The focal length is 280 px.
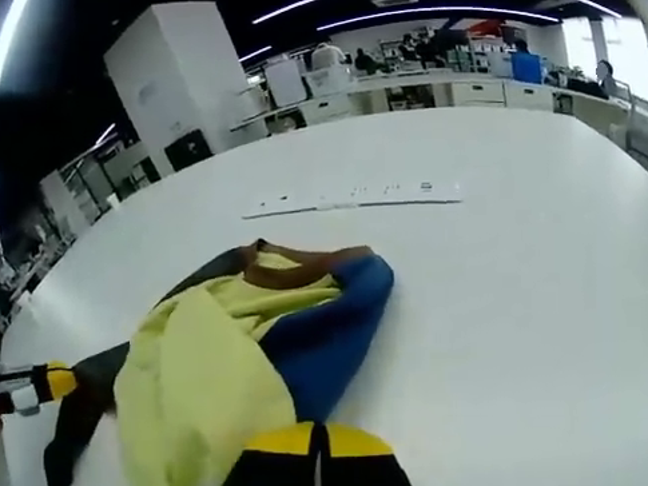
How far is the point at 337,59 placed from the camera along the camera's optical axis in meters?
3.305

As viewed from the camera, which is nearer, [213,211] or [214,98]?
[213,211]

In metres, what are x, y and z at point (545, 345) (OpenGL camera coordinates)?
(0.144, -0.057, -0.130)

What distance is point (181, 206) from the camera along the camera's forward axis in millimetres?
623

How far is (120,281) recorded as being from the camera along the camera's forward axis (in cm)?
40.0

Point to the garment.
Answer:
[234, 363]

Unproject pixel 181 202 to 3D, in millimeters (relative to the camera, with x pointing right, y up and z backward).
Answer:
(-363, 117, -655)

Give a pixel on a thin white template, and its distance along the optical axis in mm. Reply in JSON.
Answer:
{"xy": [354, 198], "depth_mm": 356}

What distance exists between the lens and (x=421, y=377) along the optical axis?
145 mm

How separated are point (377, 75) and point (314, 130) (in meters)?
4.063

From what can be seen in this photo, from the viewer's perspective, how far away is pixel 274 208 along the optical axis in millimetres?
402

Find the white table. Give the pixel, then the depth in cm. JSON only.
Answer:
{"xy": [541, 283], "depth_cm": 16.9}

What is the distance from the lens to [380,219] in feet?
0.982

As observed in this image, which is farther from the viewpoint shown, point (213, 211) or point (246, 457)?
point (213, 211)

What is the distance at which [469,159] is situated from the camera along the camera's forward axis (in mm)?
381

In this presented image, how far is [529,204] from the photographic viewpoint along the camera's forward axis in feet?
0.832

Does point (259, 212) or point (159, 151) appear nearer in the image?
point (259, 212)

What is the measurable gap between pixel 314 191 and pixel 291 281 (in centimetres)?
23.6

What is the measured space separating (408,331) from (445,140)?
42.9 cm

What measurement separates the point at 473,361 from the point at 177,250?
16.77 inches
